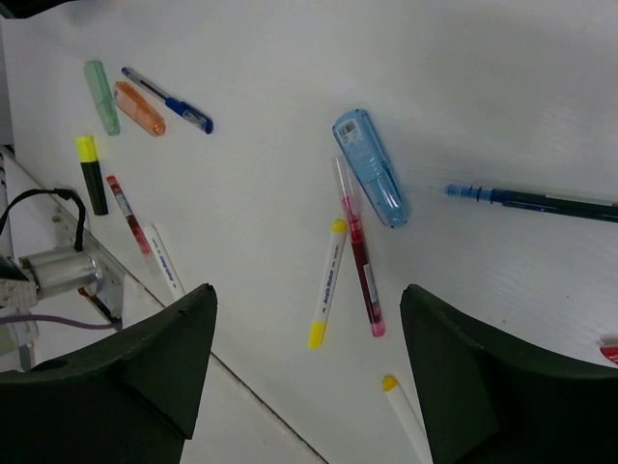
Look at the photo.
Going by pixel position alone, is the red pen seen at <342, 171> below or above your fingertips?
above
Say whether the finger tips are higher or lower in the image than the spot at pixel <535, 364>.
higher
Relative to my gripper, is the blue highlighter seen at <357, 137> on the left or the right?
right
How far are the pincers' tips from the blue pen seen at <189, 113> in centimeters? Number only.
27.7
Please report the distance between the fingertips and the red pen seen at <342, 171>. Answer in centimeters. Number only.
15.2
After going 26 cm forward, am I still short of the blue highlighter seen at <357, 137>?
no
